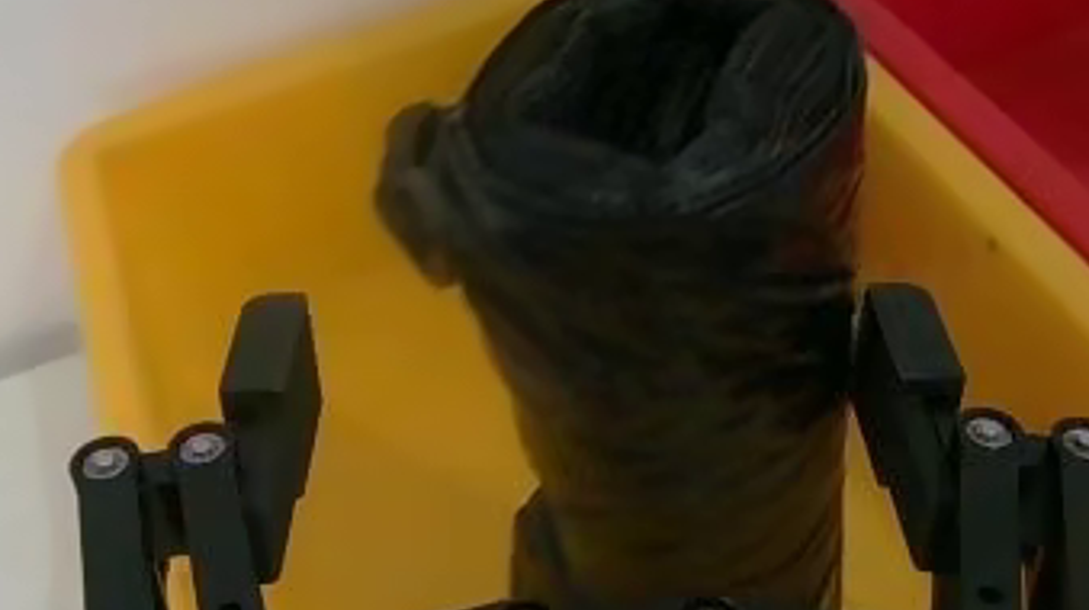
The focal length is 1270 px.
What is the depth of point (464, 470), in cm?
30.3
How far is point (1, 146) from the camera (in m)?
0.31
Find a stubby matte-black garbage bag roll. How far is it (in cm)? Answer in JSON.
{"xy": [631, 194], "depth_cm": 12.6}
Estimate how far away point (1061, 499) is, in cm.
14.3
